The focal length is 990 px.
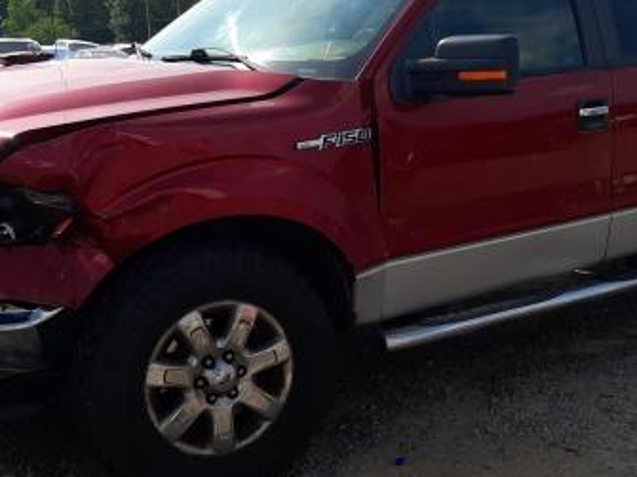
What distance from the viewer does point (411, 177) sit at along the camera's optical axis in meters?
3.73

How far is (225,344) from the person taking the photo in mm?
3323

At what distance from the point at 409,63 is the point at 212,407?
1.43m

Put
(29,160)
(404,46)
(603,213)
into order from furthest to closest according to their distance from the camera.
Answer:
1. (603,213)
2. (404,46)
3. (29,160)

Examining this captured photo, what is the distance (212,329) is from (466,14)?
1.67 meters

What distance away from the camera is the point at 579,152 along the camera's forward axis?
4.25 m

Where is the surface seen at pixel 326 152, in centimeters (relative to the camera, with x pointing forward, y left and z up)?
(350, -3, 30)

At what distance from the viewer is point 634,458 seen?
12.3 ft

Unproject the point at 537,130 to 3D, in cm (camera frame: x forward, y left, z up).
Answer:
(408, -91, 45)

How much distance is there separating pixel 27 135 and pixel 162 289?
2.05ft

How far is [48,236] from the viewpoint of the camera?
3074 millimetres

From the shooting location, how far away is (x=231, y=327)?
3.32m

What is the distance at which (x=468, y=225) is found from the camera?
3940 millimetres

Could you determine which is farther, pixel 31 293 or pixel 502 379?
pixel 502 379

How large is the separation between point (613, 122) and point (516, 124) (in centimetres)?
61

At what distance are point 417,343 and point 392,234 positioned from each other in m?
0.42

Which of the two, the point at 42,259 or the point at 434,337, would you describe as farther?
the point at 434,337

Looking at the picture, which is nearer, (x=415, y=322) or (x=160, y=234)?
(x=160, y=234)

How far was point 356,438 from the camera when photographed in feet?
13.1

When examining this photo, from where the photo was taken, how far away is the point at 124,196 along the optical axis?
3097 millimetres

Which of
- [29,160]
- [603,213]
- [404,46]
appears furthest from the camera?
[603,213]

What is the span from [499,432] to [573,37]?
175 centimetres

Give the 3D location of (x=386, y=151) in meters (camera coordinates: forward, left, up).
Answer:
(3.65, -0.25, 0.32)
